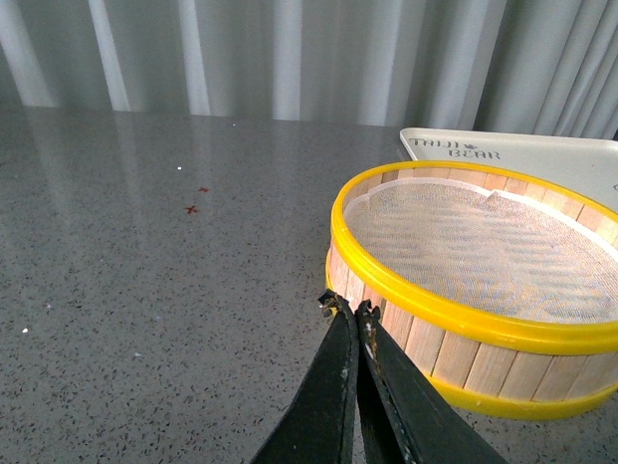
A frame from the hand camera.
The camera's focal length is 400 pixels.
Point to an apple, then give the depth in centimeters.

No apple in this image.

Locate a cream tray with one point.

[550, 150]

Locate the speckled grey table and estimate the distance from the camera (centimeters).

[142, 251], 33.7 cm

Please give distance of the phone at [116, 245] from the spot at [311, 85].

Phone not visible.

